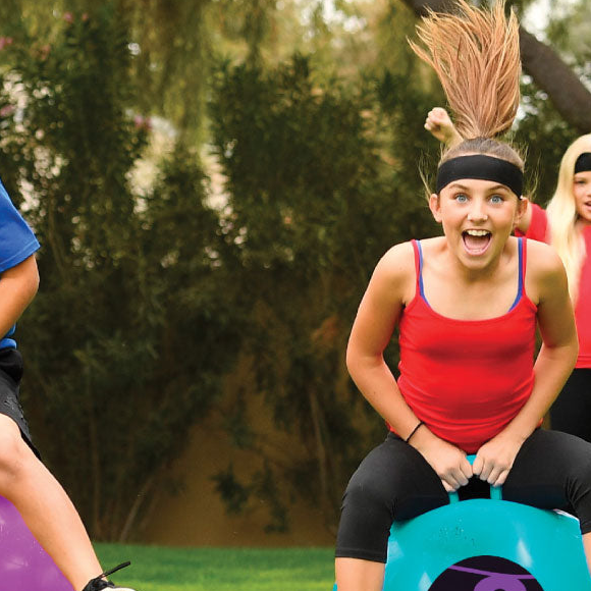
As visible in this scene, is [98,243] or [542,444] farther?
[98,243]

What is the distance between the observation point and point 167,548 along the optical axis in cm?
2987

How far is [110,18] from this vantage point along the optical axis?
29.1 metres

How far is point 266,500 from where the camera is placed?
32.1 m

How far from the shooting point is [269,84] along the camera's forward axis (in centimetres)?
3052

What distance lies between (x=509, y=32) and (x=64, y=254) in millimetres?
19639

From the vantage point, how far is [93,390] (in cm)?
2970

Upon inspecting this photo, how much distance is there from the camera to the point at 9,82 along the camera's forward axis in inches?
1178

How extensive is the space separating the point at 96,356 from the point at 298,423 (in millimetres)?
2927

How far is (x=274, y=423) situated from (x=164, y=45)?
152 inches

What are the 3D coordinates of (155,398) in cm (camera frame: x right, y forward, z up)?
(-136, 3102, -100)

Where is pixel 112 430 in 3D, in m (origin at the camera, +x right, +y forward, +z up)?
(-1.75, 30.57, -1.29)

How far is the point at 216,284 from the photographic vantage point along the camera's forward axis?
2981 centimetres

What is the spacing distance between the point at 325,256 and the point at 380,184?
105cm

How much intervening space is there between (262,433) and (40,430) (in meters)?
2.37

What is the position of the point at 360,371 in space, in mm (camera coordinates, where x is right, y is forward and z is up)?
(197, 9779, -232)

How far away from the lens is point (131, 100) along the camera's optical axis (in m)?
30.1

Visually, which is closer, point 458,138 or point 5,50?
point 458,138

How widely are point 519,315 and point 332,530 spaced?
23305 millimetres

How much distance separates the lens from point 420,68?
33073 mm

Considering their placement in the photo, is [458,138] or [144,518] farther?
[144,518]
